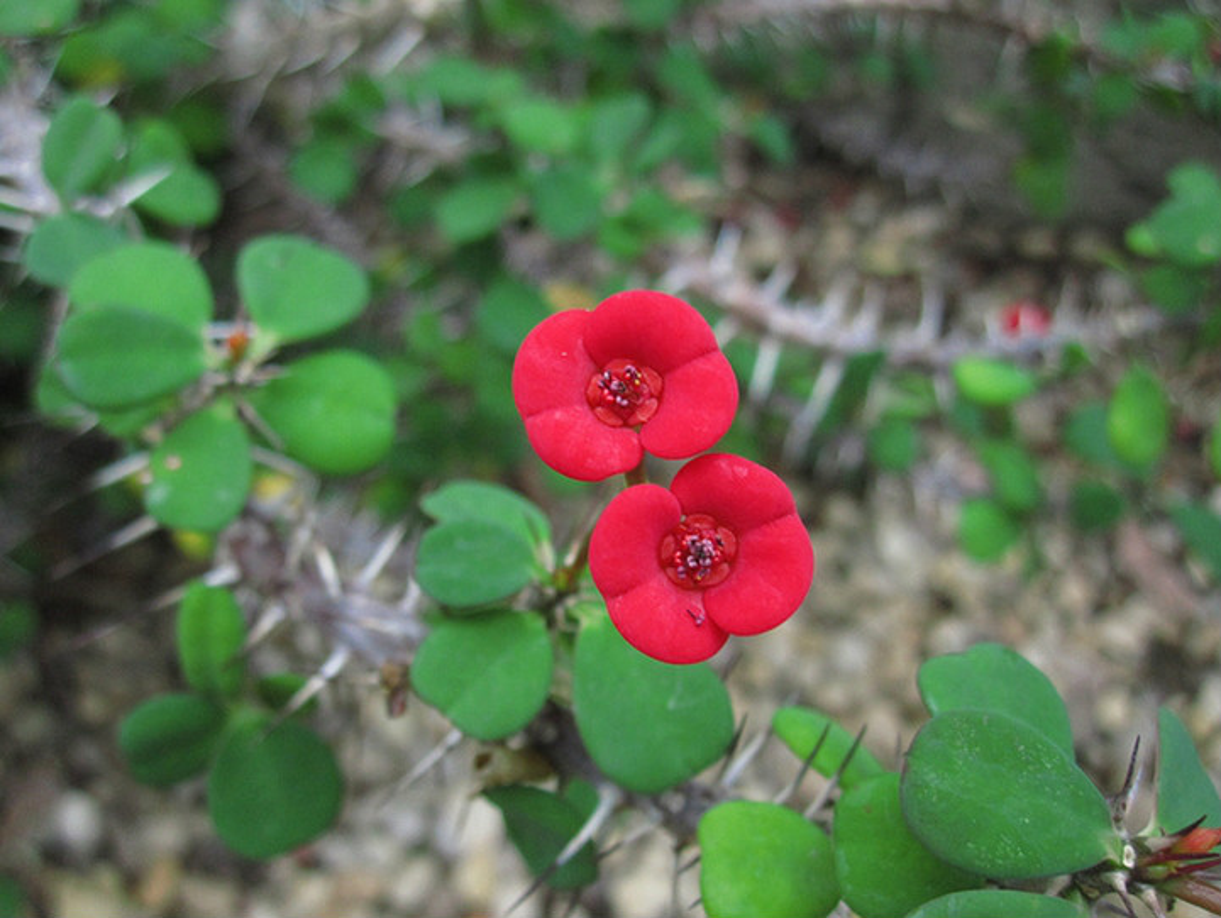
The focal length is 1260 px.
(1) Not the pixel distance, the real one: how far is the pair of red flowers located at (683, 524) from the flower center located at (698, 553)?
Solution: 0.2 centimeters
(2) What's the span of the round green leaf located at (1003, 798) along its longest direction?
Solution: 1.4 centimeters
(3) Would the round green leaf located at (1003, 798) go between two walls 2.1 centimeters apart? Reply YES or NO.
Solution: YES
